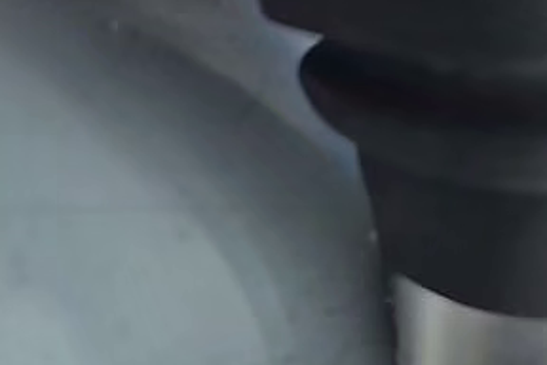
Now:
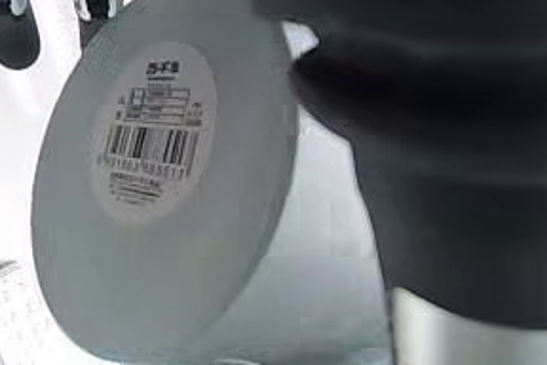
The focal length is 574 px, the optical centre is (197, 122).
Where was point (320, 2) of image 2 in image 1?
on the gripper
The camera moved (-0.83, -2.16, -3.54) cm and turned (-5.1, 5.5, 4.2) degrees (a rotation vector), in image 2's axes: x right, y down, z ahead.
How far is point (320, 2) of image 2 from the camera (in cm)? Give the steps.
In image 1: it moves with the camera, so can't triangulate
Estimated depth: about 6.2 cm
